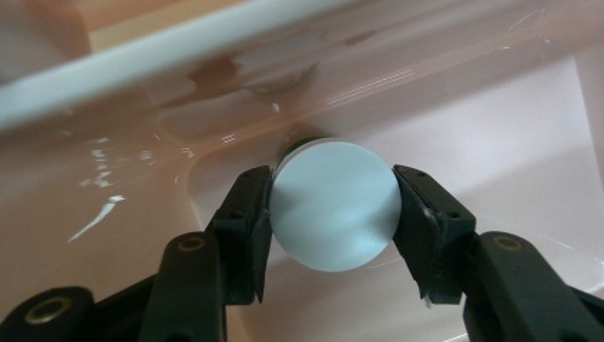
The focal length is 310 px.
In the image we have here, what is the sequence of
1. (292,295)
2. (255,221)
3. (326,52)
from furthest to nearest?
(292,295) → (326,52) → (255,221)

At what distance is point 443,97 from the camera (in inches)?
5.98

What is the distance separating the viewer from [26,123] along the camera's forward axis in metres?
0.111

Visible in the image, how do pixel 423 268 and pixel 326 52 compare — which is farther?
pixel 326 52

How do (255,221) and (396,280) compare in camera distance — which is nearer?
(255,221)

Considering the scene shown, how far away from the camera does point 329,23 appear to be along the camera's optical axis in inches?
5.38

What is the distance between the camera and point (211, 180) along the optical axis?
0.151m

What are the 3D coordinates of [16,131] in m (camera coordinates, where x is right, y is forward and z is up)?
(-0.103, 0.111, 0.014)

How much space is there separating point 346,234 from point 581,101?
0.508ft

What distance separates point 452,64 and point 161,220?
0.529 ft

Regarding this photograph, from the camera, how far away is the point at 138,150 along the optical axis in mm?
146

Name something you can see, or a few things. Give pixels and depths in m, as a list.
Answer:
- glossy pink wall [143,164]: 0.147 m
- pale round disc [332,205]: 0.088 m

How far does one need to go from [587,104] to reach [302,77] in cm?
14.5

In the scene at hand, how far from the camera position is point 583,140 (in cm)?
15.9

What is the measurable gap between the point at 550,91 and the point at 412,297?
0.127 metres

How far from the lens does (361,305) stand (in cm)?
16.6

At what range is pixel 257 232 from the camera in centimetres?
7.7

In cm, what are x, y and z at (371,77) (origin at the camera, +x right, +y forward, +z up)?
(3.3, 14.7, 4.5)
